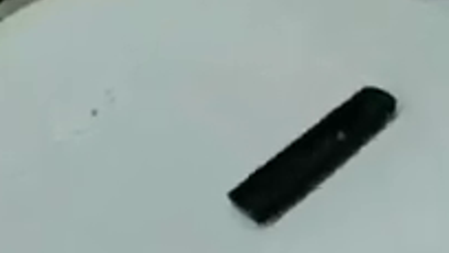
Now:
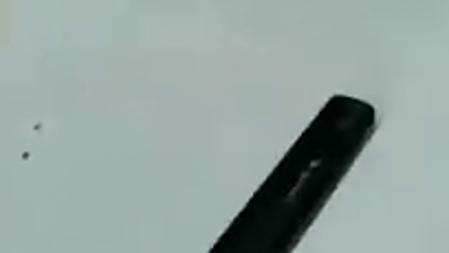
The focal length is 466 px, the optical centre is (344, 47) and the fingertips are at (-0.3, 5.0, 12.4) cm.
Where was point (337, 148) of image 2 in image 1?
[358, 126]
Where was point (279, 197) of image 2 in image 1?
[299, 158]
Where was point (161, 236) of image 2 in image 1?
[189, 195]
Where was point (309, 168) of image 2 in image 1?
[333, 139]
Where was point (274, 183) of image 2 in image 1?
[297, 147]
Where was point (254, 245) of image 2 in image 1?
[267, 192]
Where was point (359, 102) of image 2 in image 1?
[387, 94]
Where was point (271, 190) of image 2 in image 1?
[294, 152]
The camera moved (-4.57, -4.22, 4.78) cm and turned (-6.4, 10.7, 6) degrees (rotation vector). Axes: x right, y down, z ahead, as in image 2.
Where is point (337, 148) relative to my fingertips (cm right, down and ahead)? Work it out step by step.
In image 1: (358, 126)
Lens distortion: small
With the camera's turn undone = (358, 126) rotated by (6.4, -10.7, -6) degrees = (276, 76)
Disparity in y = 76 - 148 = -72 px
Pixels from centre = 76 - 47 = 29 px
Depth = (focal length * move down - pixels from centre * move ahead) / disparity = (466 * (-4.22) - 29 * 4.78) / (-72) = (-1966.52 - 138.62) / (-72) = -2105.14 / (-72) = 29.2 cm
Right of the camera: about -0.4 cm
Down from the camera: about 6.5 cm
From the fingertips = (right, down, depth) - fingertips = (-0.4, 6.5, 29.2) - (-0.3, 5.0, 12.4) = (-0.1, 1.5, 16.8) cm
Would closing now pinch that exact spot? no
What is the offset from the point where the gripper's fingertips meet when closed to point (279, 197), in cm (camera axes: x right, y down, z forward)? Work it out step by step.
In image 1: (299, 158)
Lens distortion: small
With the camera's turn undone = (299, 158) rotated by (6.4, -10.7, -6) degrees = (220, 116)
Disparity in y = 116 - 197 = -81 px
Pixels from centre = 116 - 47 = 69 px
Depth = (focal length * move down - pixels from centre * move ahead) / disparity = (466 * (-4.22) - 69 * 4.78) / (-81) = (-1966.52 - 329.82) / (-81) = -2296.34 / (-81) = 28.3 cm
Right of the camera: about -4.1 cm
Down from the camera: about 9.5 cm
From the fingertips = (right, down, depth) - fingertips = (-4.1, 9.5, 28.3) - (-0.3, 5.0, 12.4) = (-3.8, 4.5, 15.9) cm
Would closing now pinch that exact spot? no
